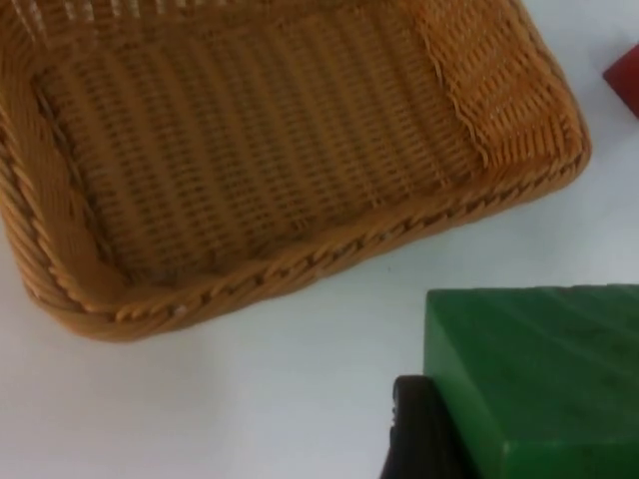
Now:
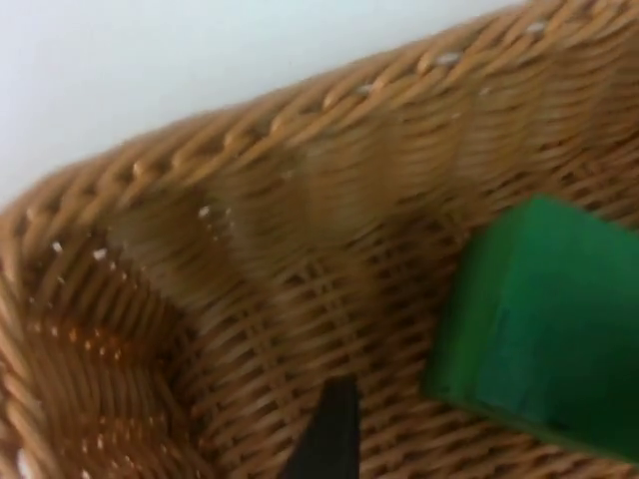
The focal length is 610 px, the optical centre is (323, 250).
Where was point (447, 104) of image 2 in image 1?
out of view
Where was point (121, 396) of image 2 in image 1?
[15, 74]
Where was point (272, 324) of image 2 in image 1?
[104, 74]
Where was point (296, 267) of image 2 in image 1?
[120, 48]
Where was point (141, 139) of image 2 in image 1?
out of view
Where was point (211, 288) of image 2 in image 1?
[69, 46]
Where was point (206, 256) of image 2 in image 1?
[67, 19]
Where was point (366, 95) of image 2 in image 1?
out of view
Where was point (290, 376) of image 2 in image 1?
[113, 101]
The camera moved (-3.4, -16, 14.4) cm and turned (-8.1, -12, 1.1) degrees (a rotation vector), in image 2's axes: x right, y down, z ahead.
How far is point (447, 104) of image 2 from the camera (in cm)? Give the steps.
Match in image 1: out of view, so can't triangulate
Depth by eye ≈ 15.1 cm
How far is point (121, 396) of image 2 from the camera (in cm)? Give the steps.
Match in image 1: (15, 74)
Lens distortion: small
With the camera's turn undone = (15, 74) rotated by (8.1, 12, -1.1) degrees = (147, -1)
Shift in y = -1 - 396 = -397 px
Pixels from centre = -1 - 250 = -251 px
Depth = (focal length * move down - pixels from centre * move ahead) / shift = (610 * (-16) - (-251) * 14.4) / (-397) = (-9760 - (-3614.4)) / (-397) = -6145.6 / (-397) = 15.5 cm
